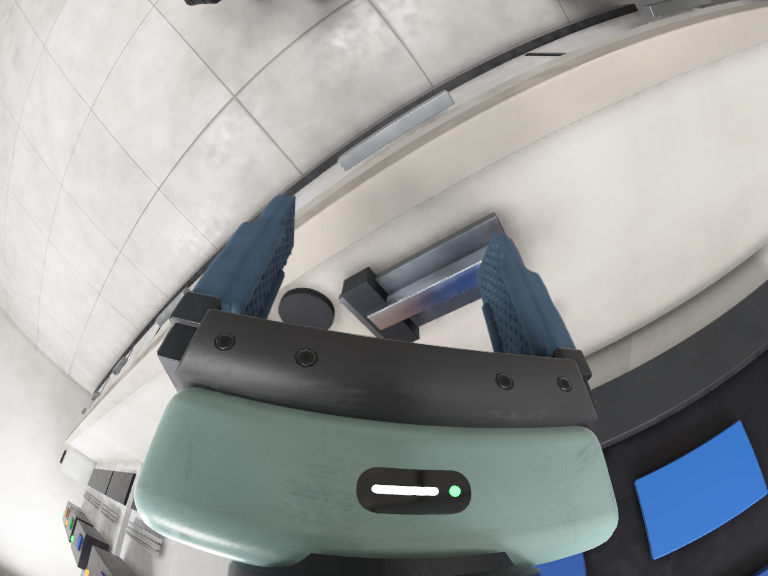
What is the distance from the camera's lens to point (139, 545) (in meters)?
0.797

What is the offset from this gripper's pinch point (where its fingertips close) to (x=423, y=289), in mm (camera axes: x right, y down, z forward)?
(40, 26, 204)

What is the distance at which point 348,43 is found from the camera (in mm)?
850

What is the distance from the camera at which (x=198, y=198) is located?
1224 millimetres

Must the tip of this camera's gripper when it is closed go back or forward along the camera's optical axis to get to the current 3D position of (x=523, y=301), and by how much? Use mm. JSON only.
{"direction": "back", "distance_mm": 43}

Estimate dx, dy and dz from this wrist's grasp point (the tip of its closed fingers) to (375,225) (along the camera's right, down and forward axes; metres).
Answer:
(-0.013, -0.040, 0.169)

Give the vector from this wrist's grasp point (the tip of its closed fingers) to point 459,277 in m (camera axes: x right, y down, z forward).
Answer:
(0.079, 0.013, 0.191)

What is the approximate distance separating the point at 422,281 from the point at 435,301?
0.028m

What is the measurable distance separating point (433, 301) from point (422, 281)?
1.05 inches

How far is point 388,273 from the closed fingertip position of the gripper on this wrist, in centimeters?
22.4

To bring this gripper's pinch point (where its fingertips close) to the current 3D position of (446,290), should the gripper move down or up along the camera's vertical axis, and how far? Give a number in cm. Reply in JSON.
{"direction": "down", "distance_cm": 2.7}

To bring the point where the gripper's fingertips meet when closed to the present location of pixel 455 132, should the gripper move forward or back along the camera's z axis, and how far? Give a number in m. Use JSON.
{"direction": "forward", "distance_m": 0.104}

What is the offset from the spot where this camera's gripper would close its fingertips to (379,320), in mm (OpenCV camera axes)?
(-9, 64, 237)

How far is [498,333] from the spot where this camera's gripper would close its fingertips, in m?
0.067

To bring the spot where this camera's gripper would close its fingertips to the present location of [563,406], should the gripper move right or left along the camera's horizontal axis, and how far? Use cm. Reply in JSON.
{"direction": "right", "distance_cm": 3.7}

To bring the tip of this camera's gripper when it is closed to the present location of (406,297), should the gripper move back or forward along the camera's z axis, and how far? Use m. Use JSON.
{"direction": "forward", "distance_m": 0.213}

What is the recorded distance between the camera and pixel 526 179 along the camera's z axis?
0.308 metres

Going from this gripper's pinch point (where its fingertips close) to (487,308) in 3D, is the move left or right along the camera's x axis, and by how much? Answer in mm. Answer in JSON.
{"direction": "right", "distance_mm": 43}

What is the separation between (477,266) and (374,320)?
0.141 metres

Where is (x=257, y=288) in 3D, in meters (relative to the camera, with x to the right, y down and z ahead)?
(-0.043, 0.000, 0.103)
